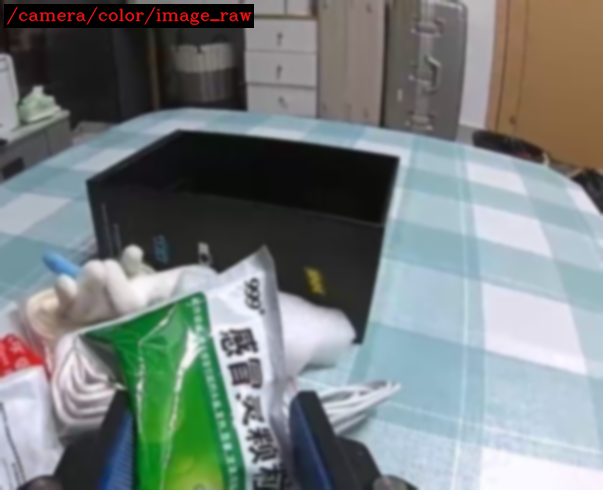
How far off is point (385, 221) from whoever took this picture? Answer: I'd say 23.3 cm.
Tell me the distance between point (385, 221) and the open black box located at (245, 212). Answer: About 7.4 cm.
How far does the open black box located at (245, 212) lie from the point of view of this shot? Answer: 23.8 cm, roughly.
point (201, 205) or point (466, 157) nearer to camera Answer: Point (201, 205) is the nearer one.
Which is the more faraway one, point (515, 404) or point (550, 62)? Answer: Point (550, 62), I'd say.
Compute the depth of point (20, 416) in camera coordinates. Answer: I'd estimate 14.2 cm.
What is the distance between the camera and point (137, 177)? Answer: 30.9 cm or so.
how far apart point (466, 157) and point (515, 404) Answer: It's about 45.5 cm.
